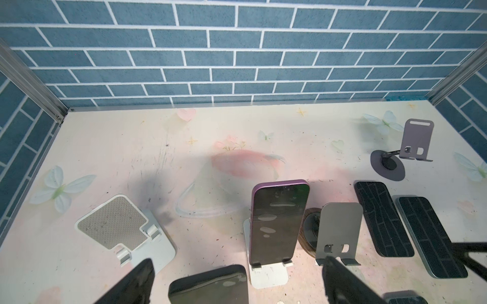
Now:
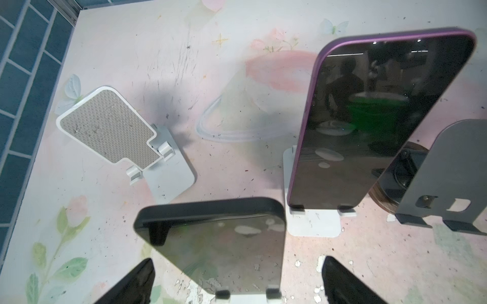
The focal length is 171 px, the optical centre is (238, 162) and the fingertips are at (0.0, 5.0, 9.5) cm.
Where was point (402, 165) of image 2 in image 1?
[316, 224]
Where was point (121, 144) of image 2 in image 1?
[120, 233]
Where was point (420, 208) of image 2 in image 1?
[327, 253]
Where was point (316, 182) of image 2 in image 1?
[264, 246]
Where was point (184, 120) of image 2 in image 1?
[164, 202]
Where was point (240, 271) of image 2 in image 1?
out of view
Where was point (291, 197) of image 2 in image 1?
[251, 258]
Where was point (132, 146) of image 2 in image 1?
[128, 233]
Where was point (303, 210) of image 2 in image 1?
[260, 266]
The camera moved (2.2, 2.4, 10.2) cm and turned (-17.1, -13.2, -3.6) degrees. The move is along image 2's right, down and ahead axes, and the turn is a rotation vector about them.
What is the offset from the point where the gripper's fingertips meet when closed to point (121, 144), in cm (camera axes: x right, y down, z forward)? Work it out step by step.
Match in image 1: (120, 233)
Lens distortion: small
Corrected for the turn = (120, 233) rotated by (17.1, 13.2, 3.6) degrees = (174, 169)
Shift in x = 174 - 121 = 53 px
Pixels from centre = 174 - 238 = -64 px
Depth = (focal length * move right - pixels from centre * move ahead) / shift = (171 * 2.2 - (-64) * 10.2) / 53 = (376.2 - (-652.8)) / 53 = 1029 / 53 = 19.4 cm
Right of the camera = (x - centre x) * depth / focal length = (121 - 238) * 19.4 / 171 = -13.3 cm
Down from the camera = (y - centre y) * depth / focal length = (144 - 162) * 19.4 / 171 = -2.0 cm
From the fingertips = (right, down, depth) - fingertips = (-13.3, -2.0, 19.4) - (0.0, 5.0, 9.5) = (-13.3, -7.0, 9.9) cm
Between the fingers? no
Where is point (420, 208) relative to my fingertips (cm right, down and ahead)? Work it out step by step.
Match in image 1: (327, 253)
Lens distortion: small
Corrected for the turn = (327, 253) rotated by (17.1, 13.2, 3.6) degrees = (365, 210)
Shift in x = 365 - 420 = -55 px
Pixels from centre = 365 - 238 = 127 px
Depth = (focal length * move right - pixels from centre * move ahead) / shift = (171 * 2.2 - 127 * 10.2) / (-55) = (376.2 - 1295.4) / (-55) = -919.2 / (-55) = 16.7 cm
Right of the camera ≈ 17.9 cm
Down from the camera ≈ 4.2 cm
From the fingertips = (right, down, depth) - fingertips = (17.9, 4.2, 16.7) - (0.0, 5.0, 9.5) = (17.9, -0.8, 7.2) cm
Between the fingers? no
